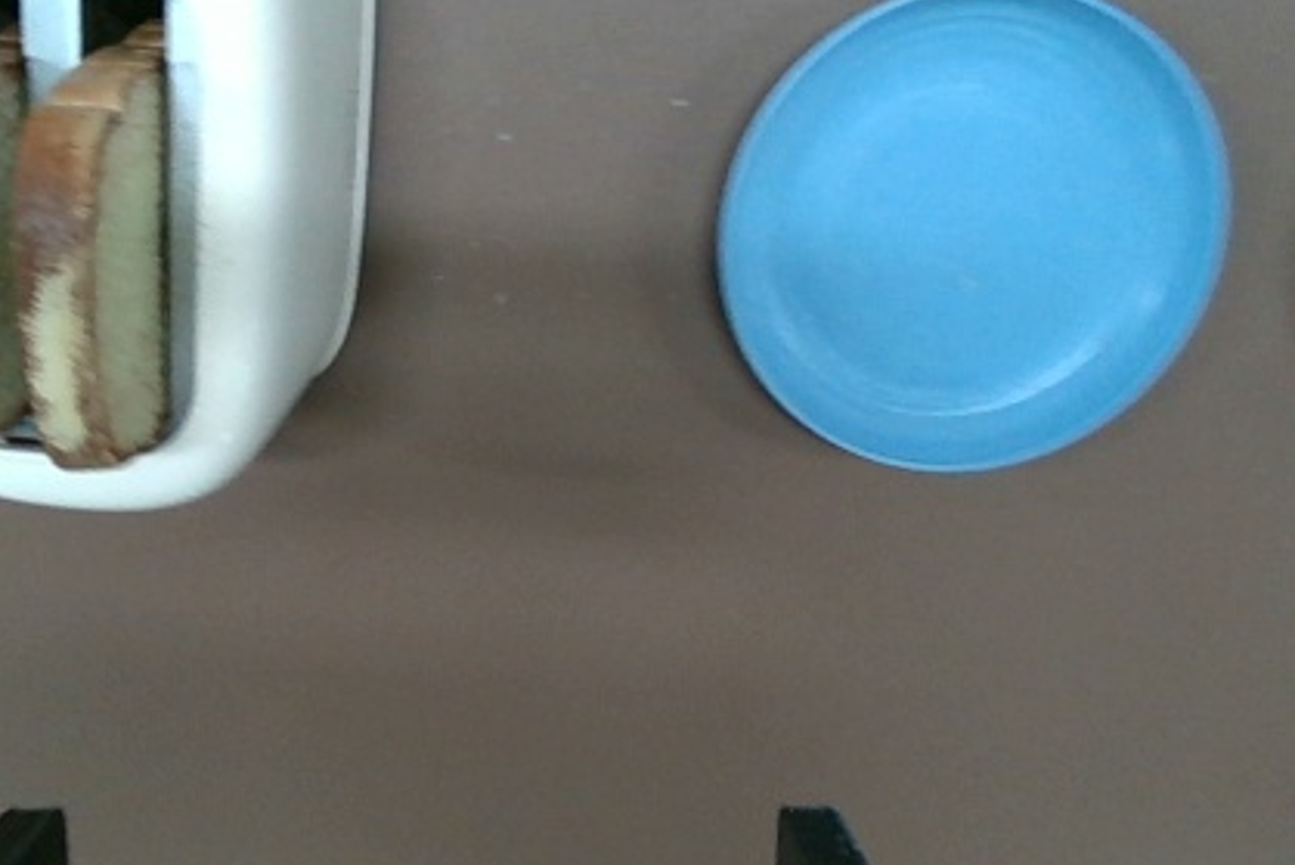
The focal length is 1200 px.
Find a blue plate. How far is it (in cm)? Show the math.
Location: (977, 203)
Edge pixels: (720, 224), (1228, 224)
Apparent span = 1228 - 720 = 508 px
Real span ~ 20.1 cm
Distance = focal length * real span / apparent span = 1200 * 20.1 / 508 = 47.5 cm
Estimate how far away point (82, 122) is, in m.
0.289
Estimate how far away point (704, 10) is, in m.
0.480
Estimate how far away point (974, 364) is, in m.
0.511
